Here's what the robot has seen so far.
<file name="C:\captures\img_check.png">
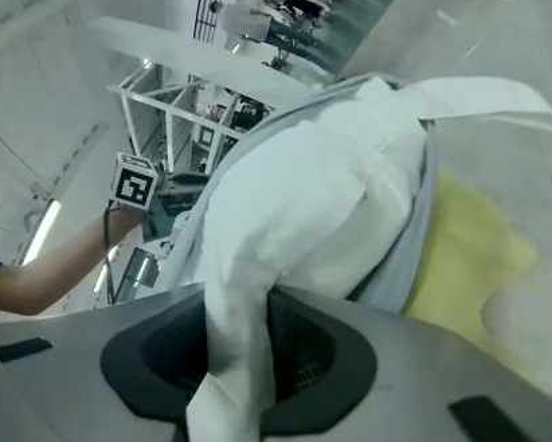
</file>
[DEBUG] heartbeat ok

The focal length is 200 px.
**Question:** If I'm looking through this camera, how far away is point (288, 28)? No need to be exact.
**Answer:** Close to 2.2m.

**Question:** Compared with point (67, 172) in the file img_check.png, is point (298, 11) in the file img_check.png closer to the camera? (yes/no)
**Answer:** No.

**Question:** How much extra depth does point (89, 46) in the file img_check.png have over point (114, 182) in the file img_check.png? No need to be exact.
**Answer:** By about 0.8m.

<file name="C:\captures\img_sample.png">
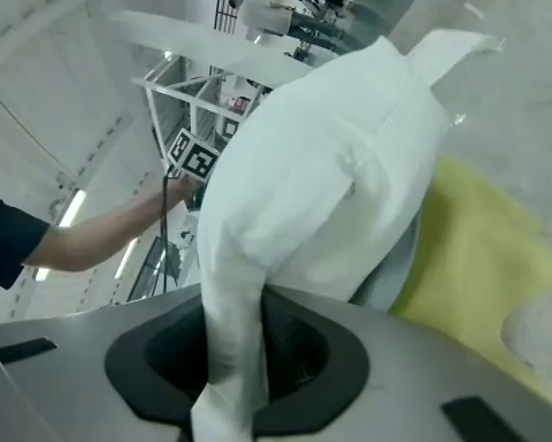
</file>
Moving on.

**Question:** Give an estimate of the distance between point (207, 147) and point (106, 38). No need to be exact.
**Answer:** Approximately 2.5m.

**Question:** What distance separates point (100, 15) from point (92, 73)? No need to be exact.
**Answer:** 0.7m

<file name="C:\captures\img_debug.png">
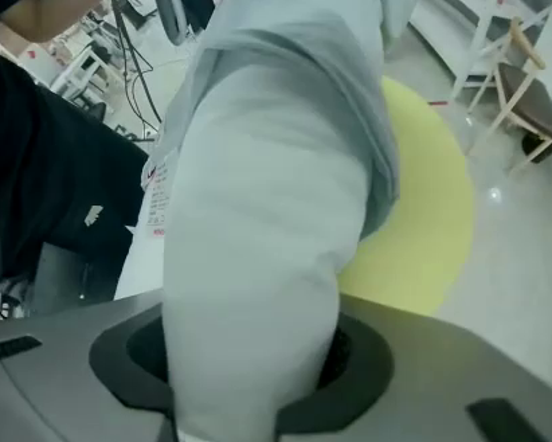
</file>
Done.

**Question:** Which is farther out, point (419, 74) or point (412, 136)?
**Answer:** That's point (419, 74).

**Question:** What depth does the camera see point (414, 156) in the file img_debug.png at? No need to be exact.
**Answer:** 0.3m.

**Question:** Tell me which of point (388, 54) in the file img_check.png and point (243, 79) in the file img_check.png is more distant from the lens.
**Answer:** Point (243, 79) in the file img_check.png is further.

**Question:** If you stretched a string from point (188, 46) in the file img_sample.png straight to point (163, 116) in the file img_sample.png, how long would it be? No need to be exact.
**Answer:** Estimated: 0.7m.

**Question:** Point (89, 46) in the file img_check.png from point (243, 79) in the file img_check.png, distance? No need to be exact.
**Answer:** Roughly 1.7m.

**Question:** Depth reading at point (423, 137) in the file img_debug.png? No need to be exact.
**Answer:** Approximately 0.3m.

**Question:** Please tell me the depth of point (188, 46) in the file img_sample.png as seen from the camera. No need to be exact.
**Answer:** 1.2m or so.

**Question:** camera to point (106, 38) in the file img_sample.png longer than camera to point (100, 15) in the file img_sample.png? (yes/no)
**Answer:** Yes.

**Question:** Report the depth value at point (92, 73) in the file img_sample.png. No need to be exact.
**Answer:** Looks like 1.3m.

